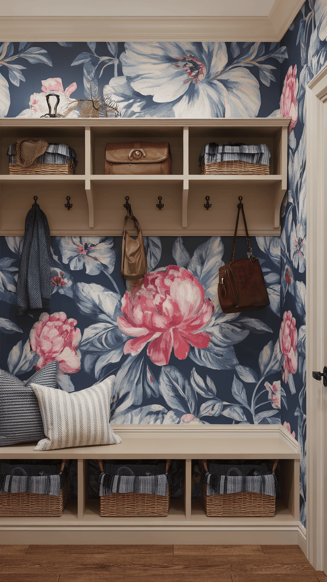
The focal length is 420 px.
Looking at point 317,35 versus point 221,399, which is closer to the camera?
point 317,35

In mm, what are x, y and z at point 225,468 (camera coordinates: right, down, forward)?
(320, 916, 2191)

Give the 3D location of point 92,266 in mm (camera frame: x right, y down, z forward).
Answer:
(-416, -141, 2477)

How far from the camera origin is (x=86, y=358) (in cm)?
247

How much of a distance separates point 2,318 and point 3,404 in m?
0.52

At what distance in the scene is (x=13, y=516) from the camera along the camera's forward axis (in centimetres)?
217

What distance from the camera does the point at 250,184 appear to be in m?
2.43

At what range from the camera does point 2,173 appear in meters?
2.47

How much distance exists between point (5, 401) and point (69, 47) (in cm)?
203

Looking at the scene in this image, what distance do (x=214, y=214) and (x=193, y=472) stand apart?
1490 mm

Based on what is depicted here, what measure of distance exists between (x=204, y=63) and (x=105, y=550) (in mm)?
2681

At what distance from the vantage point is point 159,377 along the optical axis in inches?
97.0

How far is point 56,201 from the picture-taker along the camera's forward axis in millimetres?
2465

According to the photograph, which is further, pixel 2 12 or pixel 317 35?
pixel 2 12

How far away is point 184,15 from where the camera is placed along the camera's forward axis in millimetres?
2328

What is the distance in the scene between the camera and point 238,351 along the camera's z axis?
2.47 metres

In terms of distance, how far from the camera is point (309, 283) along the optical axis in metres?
1.98

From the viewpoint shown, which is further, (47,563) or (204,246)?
(204,246)

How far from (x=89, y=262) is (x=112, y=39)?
1292mm

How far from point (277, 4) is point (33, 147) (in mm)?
1476

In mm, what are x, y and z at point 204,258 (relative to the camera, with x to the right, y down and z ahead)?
(238, -191, 2482)
